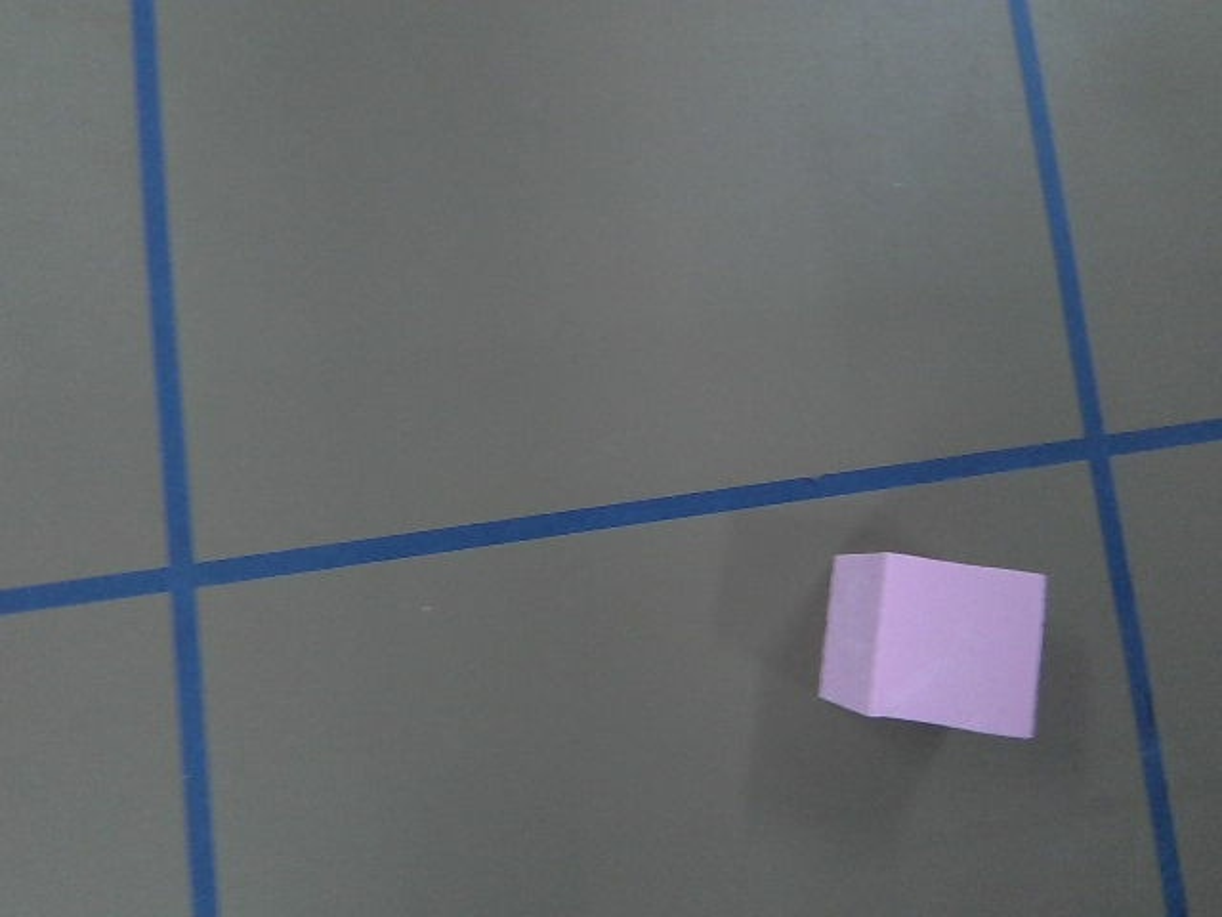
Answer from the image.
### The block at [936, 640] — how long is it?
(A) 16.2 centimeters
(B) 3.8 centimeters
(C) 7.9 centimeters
(C) 7.9 centimeters

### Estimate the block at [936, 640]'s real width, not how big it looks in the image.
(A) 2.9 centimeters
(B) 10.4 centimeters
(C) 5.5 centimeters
(C) 5.5 centimeters

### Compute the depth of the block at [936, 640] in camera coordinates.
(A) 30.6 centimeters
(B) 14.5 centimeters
(A) 30.6 centimeters

